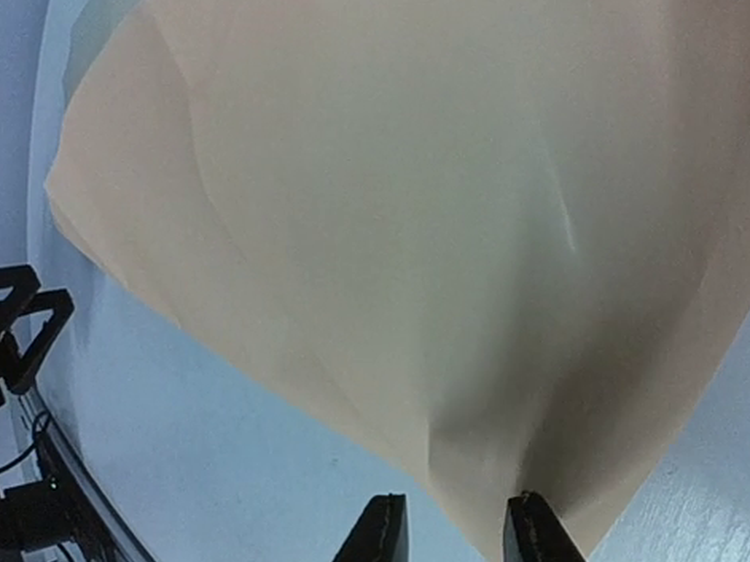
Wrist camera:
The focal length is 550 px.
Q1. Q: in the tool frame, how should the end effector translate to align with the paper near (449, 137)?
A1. left: 0.3 centimeters, up: 4.9 centimeters

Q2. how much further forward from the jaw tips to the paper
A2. 7.7 centimeters

